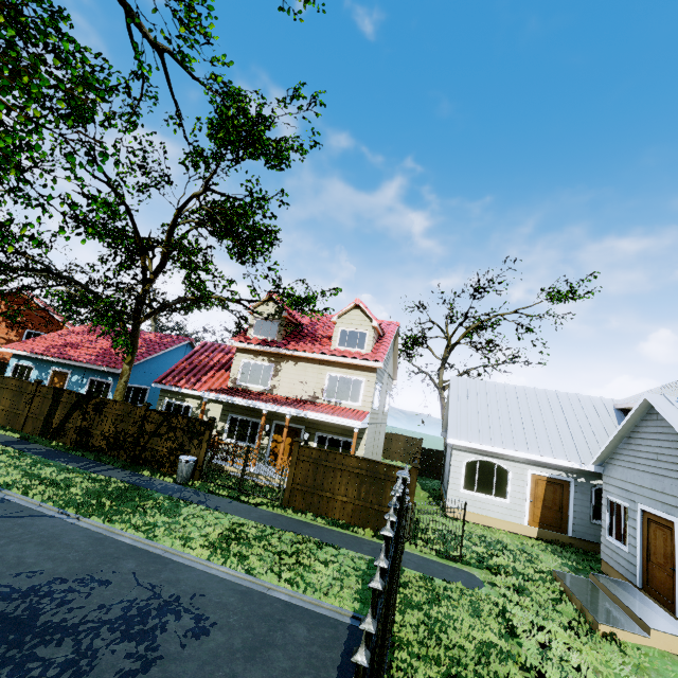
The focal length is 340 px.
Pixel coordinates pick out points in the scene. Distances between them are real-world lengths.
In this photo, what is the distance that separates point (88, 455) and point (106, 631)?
448 inches

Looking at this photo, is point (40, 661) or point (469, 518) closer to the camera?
point (40, 661)

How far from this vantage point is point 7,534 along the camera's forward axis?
7730 millimetres

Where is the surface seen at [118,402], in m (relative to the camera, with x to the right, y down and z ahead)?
(-10.02, 2.86, 15.38)

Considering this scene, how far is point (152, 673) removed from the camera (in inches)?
191

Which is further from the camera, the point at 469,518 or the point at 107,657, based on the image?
the point at 469,518

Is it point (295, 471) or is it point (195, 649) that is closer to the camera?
point (195, 649)

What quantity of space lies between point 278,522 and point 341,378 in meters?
7.64

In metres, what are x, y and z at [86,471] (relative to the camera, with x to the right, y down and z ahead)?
(-9.43, 4.96, 12.65)

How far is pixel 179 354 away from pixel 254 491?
1655 cm

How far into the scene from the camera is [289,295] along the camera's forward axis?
17438mm

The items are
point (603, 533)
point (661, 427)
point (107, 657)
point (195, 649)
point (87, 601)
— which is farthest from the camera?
point (603, 533)

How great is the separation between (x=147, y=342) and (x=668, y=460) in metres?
28.0

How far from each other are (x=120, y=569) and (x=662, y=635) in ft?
39.1

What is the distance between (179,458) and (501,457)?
1355 centimetres

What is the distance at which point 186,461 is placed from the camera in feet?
43.3

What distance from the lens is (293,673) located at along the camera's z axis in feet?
17.4

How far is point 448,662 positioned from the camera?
5.94 metres

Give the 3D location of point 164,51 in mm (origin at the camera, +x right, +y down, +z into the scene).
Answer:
(-8193, -13522, 15938)

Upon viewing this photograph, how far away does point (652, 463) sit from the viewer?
31.9 ft

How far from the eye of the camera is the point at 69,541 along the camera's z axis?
311 inches

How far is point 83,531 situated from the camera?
28.0ft

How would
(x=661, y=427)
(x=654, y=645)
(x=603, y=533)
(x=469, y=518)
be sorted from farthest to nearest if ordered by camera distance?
1. (x=469, y=518)
2. (x=603, y=533)
3. (x=661, y=427)
4. (x=654, y=645)
